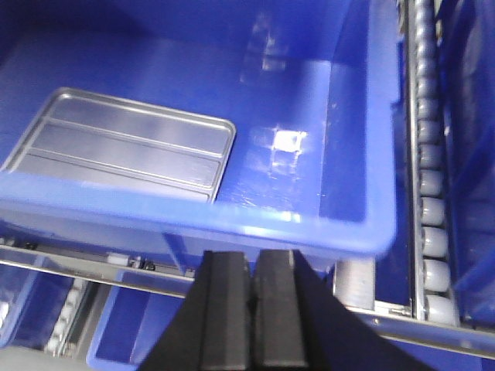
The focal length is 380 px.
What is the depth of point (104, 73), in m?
0.523
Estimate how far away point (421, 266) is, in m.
0.389
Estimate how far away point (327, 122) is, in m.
0.474
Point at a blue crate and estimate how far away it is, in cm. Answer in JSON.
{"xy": [303, 71], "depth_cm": 50.5}
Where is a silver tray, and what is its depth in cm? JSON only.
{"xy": [87, 137], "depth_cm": 45.9}
